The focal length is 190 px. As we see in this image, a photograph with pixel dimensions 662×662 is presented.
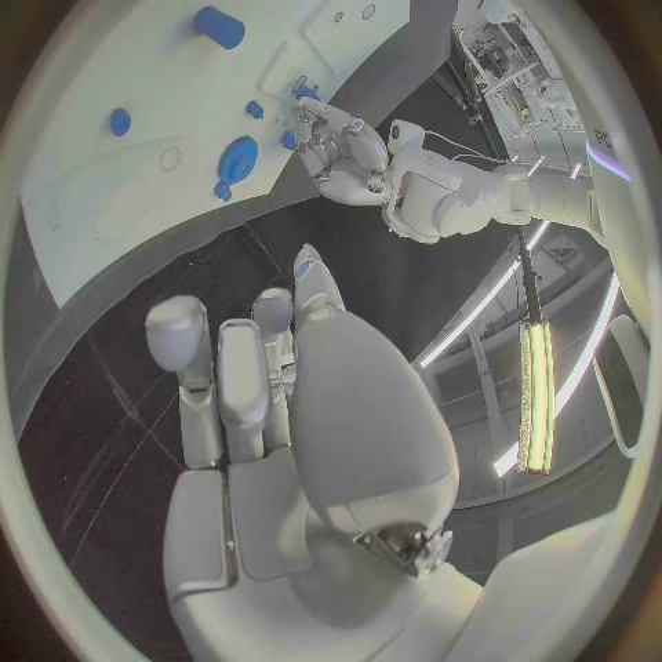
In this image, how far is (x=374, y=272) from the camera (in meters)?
1.114

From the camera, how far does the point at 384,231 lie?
3.304ft

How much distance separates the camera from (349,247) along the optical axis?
107.4cm

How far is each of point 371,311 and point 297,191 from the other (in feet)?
2.781

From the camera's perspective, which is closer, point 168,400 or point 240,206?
point 240,206

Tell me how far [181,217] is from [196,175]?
0.181 feet

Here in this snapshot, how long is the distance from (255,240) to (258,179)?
32.50 inches

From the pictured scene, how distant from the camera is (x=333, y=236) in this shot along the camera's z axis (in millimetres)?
1060

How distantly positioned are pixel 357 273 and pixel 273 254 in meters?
0.534

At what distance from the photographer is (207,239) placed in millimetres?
295

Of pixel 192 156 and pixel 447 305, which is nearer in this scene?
pixel 192 156

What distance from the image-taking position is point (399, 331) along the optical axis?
1.241 meters

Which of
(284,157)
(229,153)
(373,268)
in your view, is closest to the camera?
(229,153)

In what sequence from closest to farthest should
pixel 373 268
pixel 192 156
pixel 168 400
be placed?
pixel 192 156, pixel 168 400, pixel 373 268

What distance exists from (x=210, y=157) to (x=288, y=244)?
0.951 meters

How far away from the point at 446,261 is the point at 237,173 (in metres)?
1.247

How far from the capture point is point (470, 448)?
6.502 ft

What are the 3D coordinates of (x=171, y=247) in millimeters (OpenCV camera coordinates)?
(-233, -101, 213)

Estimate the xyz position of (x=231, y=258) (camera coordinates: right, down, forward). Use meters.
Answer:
(-0.492, -0.303, 0.871)

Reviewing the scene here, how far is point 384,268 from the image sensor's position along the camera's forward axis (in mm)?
1098

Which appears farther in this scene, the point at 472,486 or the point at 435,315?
the point at 472,486

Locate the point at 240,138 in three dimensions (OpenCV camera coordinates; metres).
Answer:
(-0.105, -0.192, 0.170)

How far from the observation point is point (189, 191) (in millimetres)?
167
